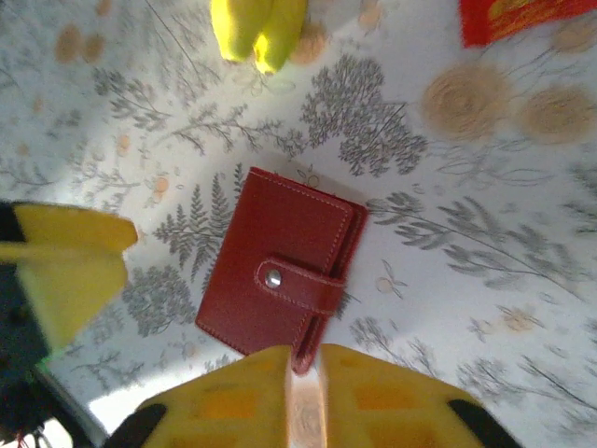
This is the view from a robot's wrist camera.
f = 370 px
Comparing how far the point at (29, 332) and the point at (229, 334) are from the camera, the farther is the point at (229, 334).
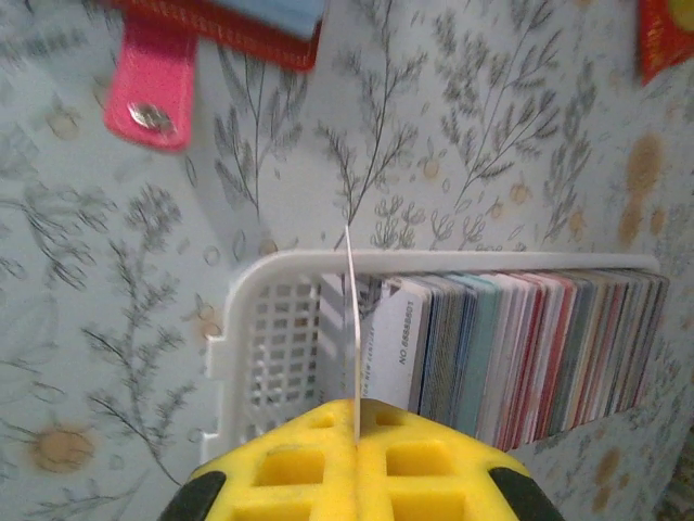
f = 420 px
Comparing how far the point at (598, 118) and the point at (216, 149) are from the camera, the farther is the point at (598, 118).
